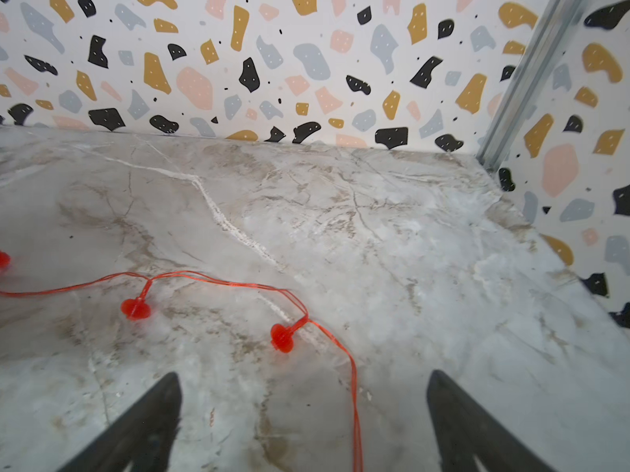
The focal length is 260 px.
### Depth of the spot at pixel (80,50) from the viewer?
39.0 centimeters

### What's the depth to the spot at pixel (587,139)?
33.1 centimeters

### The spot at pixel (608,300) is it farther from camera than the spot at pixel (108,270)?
yes

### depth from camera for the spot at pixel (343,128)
46.2 centimeters

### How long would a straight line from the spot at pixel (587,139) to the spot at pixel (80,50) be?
70.7 centimeters

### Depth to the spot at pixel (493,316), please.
22.7 centimeters

